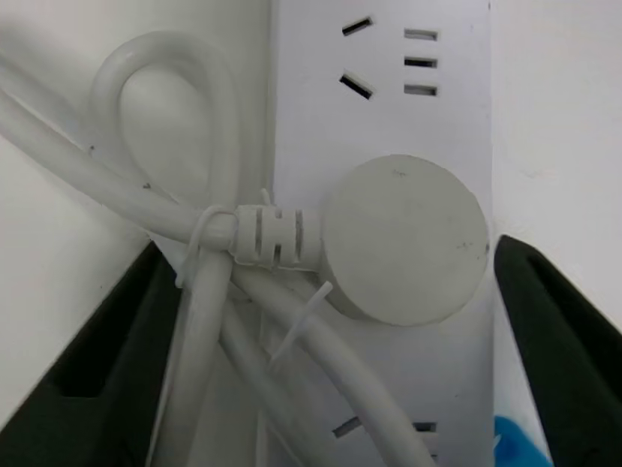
Would a 0.07 meters slot accommodate the round white plug at pixel column 402, row 227 widthwise? -> yes
Tell me the distance from the viewpoint to the round white plug at pixel column 402, row 227. Answer in m. Roughly is fine. -> 0.09
